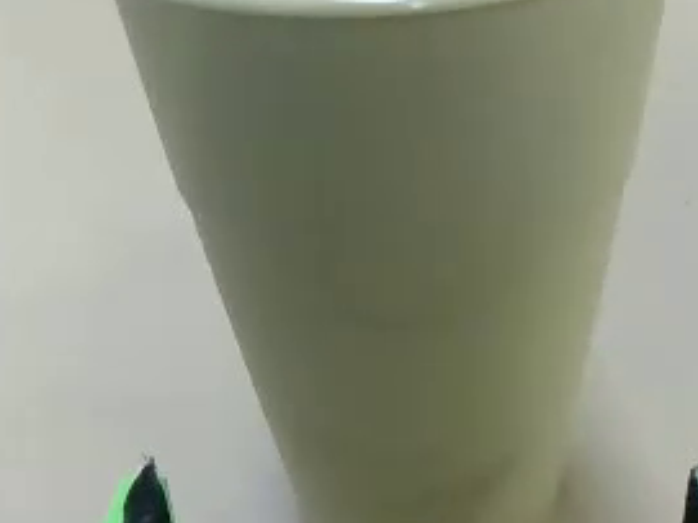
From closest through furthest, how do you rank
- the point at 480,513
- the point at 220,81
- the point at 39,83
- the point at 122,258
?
1. the point at 220,81
2. the point at 480,513
3. the point at 122,258
4. the point at 39,83

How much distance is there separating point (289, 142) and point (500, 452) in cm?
8.2

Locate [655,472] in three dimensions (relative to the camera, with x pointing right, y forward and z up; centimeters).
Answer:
(7.9, 23.0, -5.6)

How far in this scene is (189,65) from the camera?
114 millimetres

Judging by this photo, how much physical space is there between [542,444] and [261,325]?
0.209 feet

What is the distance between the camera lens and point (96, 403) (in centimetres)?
26.5

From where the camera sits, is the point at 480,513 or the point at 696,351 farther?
the point at 696,351

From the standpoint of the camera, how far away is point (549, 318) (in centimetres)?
14.9

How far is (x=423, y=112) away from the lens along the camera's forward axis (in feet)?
0.357

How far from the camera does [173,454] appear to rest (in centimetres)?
25.0

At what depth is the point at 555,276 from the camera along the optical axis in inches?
5.54

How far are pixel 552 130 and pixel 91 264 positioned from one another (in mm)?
225

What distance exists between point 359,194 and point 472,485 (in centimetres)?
7.9

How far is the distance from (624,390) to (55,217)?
0.206m

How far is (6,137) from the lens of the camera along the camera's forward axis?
37.1 cm

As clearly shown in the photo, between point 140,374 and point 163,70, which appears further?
point 140,374

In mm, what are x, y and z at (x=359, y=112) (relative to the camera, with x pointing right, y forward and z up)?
(1, 109, 18)

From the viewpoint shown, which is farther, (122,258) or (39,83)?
(39,83)

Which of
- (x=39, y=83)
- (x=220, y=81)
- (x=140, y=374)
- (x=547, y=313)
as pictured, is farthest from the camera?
(x=39, y=83)

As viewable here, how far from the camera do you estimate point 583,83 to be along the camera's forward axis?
11.5 centimetres

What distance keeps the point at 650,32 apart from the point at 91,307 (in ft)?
0.714

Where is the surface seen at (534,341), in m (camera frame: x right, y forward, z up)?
(0.030, 0.150, -0.013)

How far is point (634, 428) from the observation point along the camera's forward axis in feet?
0.788
